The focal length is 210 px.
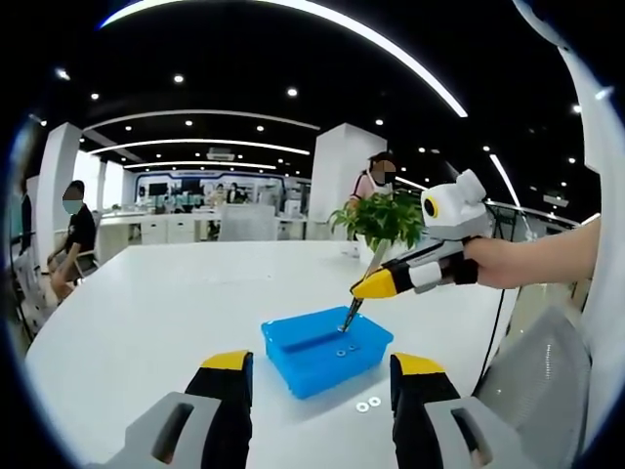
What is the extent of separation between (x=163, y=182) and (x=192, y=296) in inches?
213.02

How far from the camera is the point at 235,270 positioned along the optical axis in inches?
25.22

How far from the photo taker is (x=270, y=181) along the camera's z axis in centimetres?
479.3

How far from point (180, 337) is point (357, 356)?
297 mm

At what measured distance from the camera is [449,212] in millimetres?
191

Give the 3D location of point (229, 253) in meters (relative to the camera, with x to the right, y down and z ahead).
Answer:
(-0.401, 0.000, 0.833)

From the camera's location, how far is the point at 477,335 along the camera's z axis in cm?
35.1

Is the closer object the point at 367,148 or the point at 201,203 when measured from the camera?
the point at 367,148

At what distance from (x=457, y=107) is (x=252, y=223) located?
94.70 inches

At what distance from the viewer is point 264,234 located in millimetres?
1739

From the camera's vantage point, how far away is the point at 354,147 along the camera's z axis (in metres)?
2.931

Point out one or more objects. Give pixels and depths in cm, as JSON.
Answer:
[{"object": "white worktop", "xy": [147, 304], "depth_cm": 33.6}]

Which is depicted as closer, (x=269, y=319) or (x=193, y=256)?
(x=269, y=319)

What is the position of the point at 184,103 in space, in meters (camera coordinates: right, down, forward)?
(-2.293, -2.498, 2.135)

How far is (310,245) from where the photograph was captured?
113.1cm

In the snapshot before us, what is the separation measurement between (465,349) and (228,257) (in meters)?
0.833

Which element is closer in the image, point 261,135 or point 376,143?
point 376,143

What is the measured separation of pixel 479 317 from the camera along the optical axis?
0.438 metres
